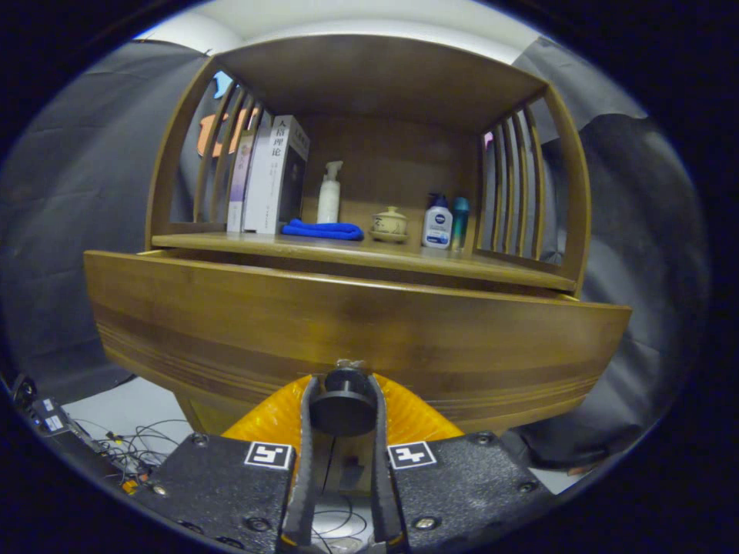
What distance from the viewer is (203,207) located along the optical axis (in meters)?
0.322

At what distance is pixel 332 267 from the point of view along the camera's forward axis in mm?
238

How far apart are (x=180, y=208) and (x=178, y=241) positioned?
87.1cm

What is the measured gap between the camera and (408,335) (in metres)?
0.134

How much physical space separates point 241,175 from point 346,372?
17.15 inches

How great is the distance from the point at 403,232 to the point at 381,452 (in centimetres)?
48.0

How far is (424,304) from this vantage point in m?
0.131

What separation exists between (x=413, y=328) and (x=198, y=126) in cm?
126.2

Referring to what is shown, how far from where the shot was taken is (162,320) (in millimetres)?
129

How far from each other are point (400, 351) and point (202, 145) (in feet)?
3.832

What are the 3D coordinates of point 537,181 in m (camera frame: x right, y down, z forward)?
(0.279, -0.176, 0.302)

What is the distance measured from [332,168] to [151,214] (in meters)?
0.401

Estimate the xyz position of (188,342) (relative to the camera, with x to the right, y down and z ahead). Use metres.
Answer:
(-0.124, 0.053, 0.133)

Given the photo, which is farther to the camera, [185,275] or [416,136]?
[416,136]

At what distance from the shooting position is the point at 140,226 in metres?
0.644

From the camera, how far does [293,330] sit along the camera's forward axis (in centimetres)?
13.2

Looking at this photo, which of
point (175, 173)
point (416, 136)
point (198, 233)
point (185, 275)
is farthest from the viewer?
point (416, 136)

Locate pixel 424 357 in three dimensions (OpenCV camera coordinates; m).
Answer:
(0.033, 0.054, 0.137)

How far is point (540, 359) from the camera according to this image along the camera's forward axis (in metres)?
0.143

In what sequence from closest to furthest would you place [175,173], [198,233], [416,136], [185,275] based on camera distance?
[185,275] → [175,173] → [198,233] → [416,136]

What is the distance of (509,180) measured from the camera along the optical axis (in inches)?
15.33

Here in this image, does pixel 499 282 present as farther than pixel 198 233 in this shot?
No

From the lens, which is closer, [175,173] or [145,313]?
[145,313]
